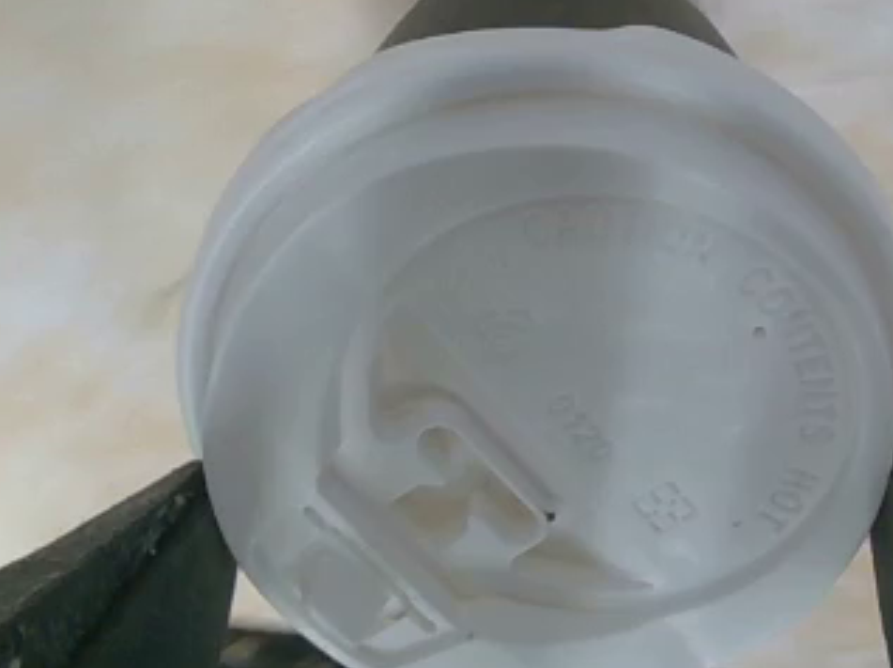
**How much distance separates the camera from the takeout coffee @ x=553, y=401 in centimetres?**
13.1

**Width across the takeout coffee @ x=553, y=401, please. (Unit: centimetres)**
8.1

